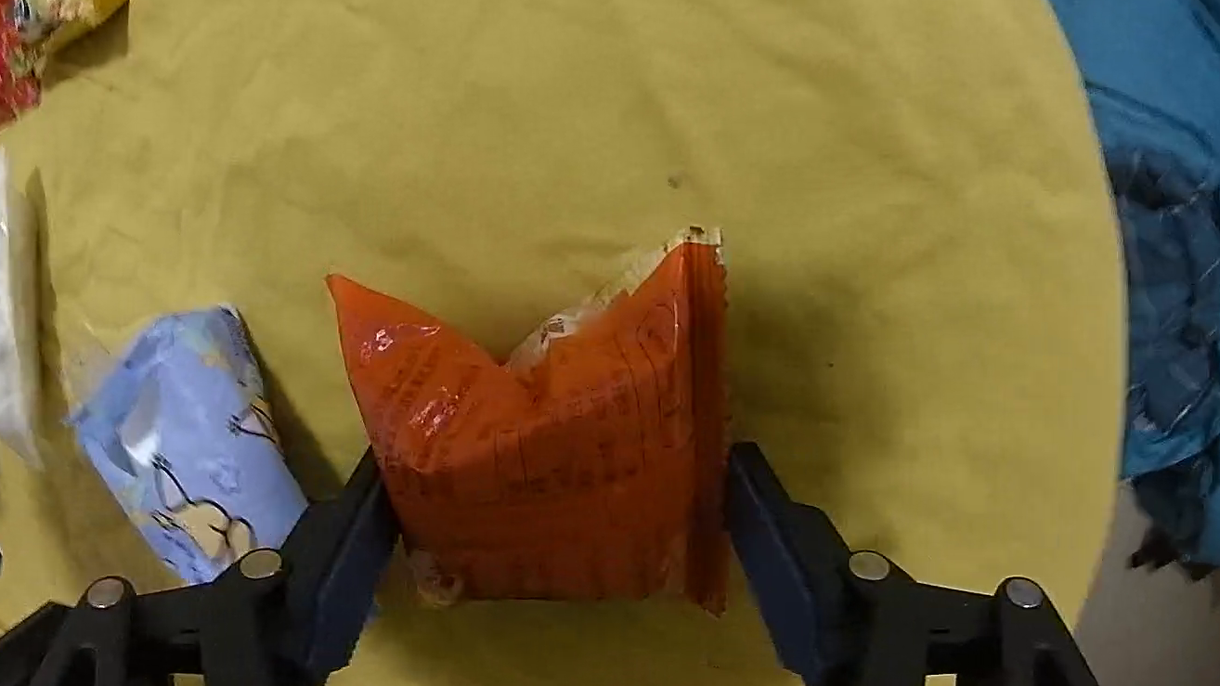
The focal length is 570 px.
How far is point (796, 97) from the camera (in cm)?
10.2
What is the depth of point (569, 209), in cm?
11.4
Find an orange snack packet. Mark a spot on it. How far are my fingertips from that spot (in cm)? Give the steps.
Where the fingertips would meet: pixel (568, 459), depth ~ 12.9 cm
Orange snack packet: pixel (557, 425), depth ~ 8.6 cm
Ahead = object depth - fingertip depth = 8.6 - 12.9 = -4.3 cm
Right of the fingertips ~ -0.2 cm
Down from the fingertips ~ -1.8 cm
Total distance = sqrt(ahead**2 + right**2 + down**2) = sqrt((-4.3)**2 + (-0.2)**2 + (-1.8)**2) = 4.7 cm
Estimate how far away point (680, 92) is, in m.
0.106
